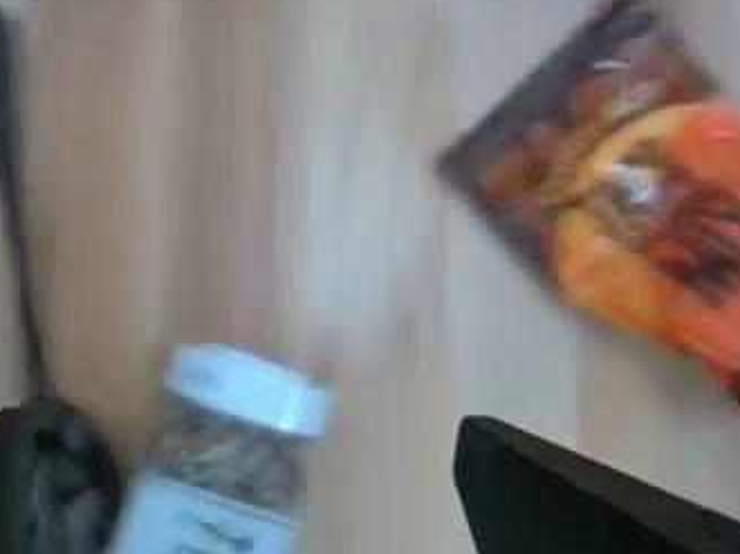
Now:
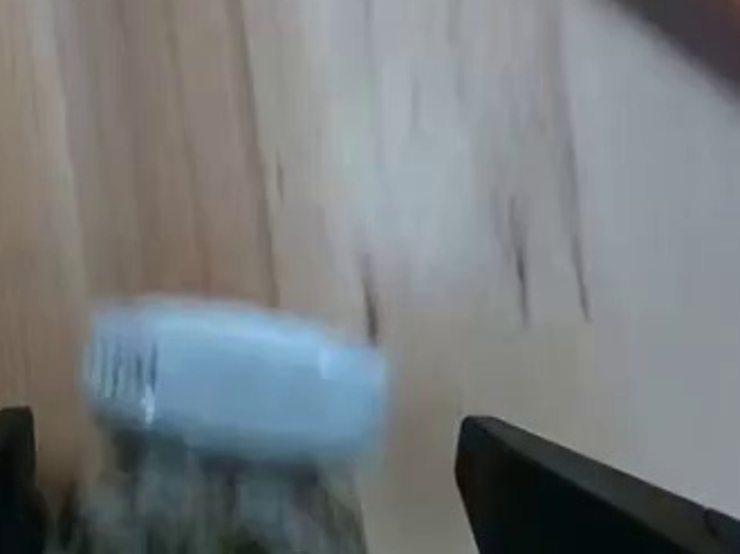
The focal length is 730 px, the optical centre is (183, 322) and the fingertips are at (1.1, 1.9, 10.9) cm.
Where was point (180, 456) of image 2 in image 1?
[220, 428]
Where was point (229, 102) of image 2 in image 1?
[260, 230]
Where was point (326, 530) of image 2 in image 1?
[287, 472]
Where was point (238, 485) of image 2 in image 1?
[247, 445]
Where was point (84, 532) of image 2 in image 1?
[161, 459]
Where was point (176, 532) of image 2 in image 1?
[210, 466]
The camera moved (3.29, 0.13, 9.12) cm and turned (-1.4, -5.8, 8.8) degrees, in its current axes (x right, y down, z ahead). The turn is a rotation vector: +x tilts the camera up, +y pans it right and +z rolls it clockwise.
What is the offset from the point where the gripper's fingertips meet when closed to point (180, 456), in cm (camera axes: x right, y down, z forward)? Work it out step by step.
Same point in image 1: (220, 428)
Lens distortion: small
Corrected for the turn = (220, 428) rotated by (1.4, 5.8, -8.8) degrees = (309, 398)
Parallax in x = 309 - 180 = 129 px
Pixels from centre = 309 - 183 = 126 px
Depth = (focal length × move right - pixels from centre × move ahead) / parallax = (730 × 3.29 - 126 × 9.12) / 129 = (2401.7 - 1149.12) / 129 = 1252.58 / 129 = 9.7 cm
Right of the camera = (x - centre x) × depth / focal length = (180 - 183) × 9.7 / 730 = 0.0 cm
Down from the camera = (y - centre y) × depth / focal length = (456 - 322) × 9.7 / 730 = 1.8 cm
From the fingertips = (right, down, depth) - fingertips = (0.0, 1.8, 9.7) - (1.1, 1.9, 10.9) = (-1.1, -0.1, -1.2) cm
Would the fingertips close on that exact spot? yes
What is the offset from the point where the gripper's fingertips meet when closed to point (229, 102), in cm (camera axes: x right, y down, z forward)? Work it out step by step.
Same point in image 1: (260, 230)
Lens distortion: small
Corrected for the turn = (260, 230) rotated by (1.4, 5.8, -8.8) degrees = (319, 194)
Parallax in y = 194 - 102 = 92 px
Pixels from centre = 194 - 322 = -128 px
Depth = (focal length × move down - pixels from centre × move ahead) / parallax = (730 × 0.13 - (-128) × 9.12) / 92 = (94.9 - (-1167.36)) / 92 = 1262.26 / 92 = 13.7 cm
Right of the camera = (x - centre x) × depth / focal length = (229 - 183) × 13.7 / 730 = 0.9 cm
Down from the camera = (y - centre y) × depth / focal length = (102 - 322) × 13.7 / 730 = -4.1 cm
From the fingertips = (right, down, depth) - fingertips = (0.9, -4.1, 13.7) - (1.1, 1.9, 10.9) = (-0.2, -6.0, 2.8) cm
Would the fingertips close on that exact spot? no
